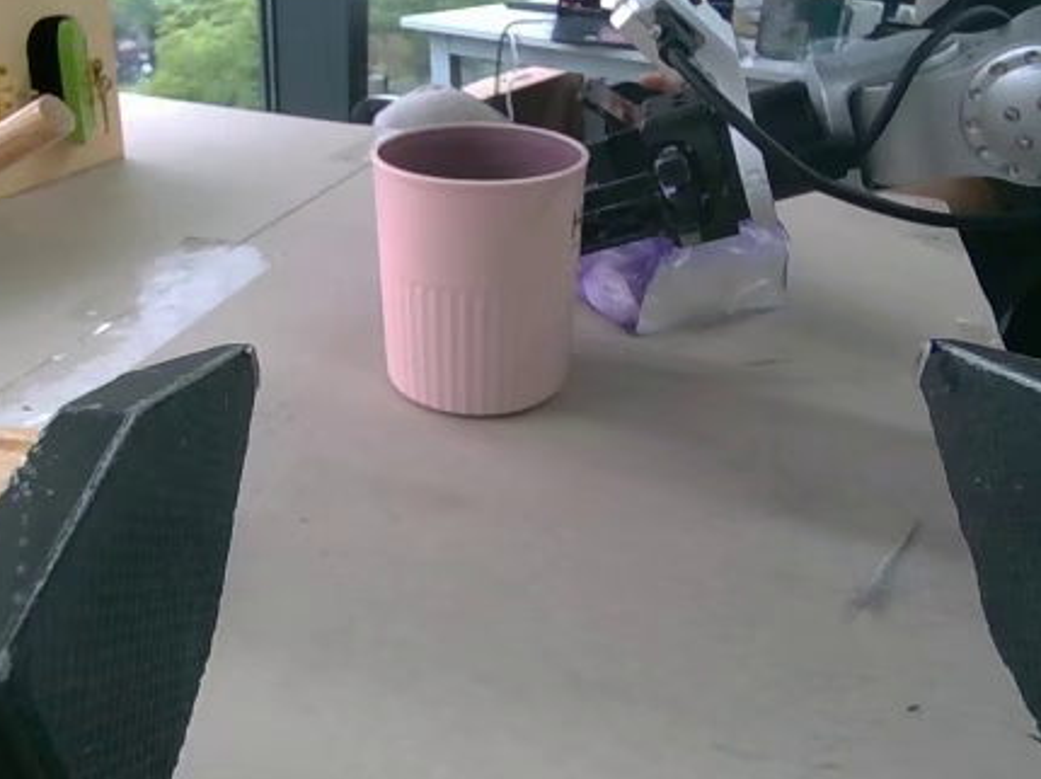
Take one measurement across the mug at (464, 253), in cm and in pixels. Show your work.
Real size ~ 7.3 cm
Edge pixels: (377, 245), (577, 264)
Size in pixels = sqrt((577 - 377)**2 + (264 - 245)**2) = 201 px
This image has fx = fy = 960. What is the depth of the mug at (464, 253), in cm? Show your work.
Distance from the camera = focal length * real size / size in pixels = 960 * 7.3 / 201 = 34.9 cm
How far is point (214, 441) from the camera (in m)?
0.09
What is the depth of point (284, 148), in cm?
65.9
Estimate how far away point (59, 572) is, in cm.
6.0
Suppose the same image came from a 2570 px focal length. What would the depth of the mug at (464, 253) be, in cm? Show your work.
Distance from the camera = focal length * real size / size in pixels = 2570 * 7.3 / 201 = 93.3 cm
